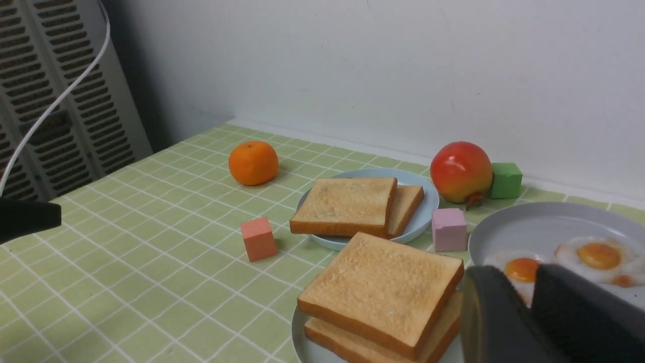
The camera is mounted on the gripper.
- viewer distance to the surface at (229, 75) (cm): 96.5
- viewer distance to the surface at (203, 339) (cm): 45.1
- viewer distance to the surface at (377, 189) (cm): 58.4
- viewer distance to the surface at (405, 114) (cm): 71.8
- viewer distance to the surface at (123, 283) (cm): 54.6
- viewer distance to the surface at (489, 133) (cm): 63.9
